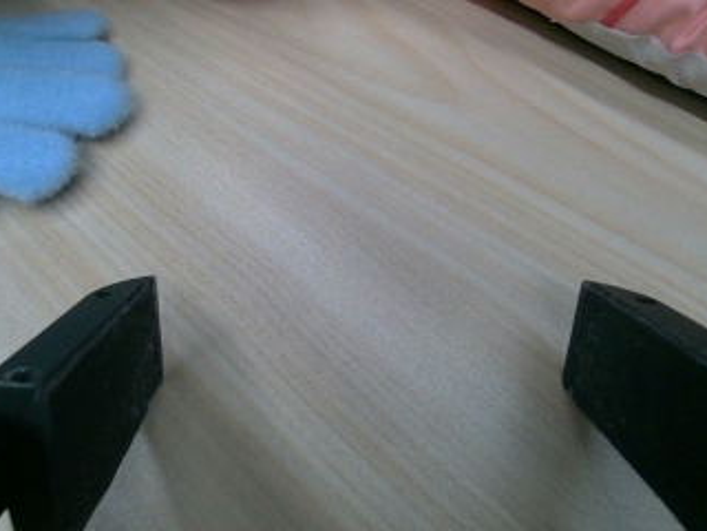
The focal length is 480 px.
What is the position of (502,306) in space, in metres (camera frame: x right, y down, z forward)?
(0.033, 0.009, 0.112)

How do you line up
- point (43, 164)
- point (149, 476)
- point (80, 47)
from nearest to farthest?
point (149, 476) < point (43, 164) < point (80, 47)

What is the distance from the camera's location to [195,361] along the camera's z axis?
0.100 metres

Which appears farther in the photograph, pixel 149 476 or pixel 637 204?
pixel 637 204

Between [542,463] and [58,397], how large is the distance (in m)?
0.086

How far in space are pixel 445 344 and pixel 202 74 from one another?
0.106 m

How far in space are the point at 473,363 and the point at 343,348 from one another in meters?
0.028

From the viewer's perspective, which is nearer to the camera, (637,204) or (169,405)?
(169,405)

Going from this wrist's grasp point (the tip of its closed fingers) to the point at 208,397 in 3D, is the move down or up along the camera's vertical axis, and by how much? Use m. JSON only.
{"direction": "down", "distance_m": 0.021}

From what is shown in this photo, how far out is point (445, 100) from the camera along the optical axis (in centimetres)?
14.2

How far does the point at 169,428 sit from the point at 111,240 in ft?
0.160

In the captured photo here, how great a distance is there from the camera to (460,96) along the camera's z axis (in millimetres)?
144

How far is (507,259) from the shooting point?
0.118 meters

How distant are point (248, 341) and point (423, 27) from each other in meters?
0.118

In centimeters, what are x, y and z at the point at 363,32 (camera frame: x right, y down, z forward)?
(0.3, -7.5, 15.5)

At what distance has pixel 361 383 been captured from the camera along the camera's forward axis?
101 millimetres

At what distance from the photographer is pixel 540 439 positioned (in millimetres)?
98

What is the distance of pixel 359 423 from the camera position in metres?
0.097

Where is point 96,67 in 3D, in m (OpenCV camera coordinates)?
(-0.076, -0.058, 0.135)

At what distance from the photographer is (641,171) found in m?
0.134

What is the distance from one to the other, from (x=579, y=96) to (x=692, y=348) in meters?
0.104

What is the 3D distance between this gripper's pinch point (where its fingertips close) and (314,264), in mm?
11

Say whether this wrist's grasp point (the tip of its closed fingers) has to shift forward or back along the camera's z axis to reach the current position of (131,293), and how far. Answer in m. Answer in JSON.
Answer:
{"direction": "back", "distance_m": 0.040}

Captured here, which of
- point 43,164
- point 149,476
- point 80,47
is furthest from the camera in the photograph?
point 80,47

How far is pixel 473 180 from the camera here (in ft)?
0.423

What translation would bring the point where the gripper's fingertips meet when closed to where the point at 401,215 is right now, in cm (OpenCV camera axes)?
(1.2, -1.9, 0.9)
